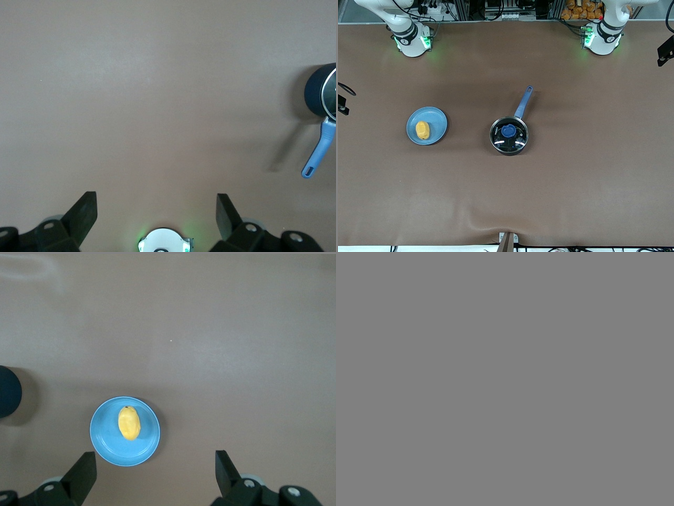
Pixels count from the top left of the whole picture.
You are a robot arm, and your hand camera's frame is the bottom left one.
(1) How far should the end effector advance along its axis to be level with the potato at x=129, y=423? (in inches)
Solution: 13.6 inches.
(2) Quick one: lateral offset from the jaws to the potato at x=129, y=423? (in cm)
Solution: Left 8.7 centimeters.
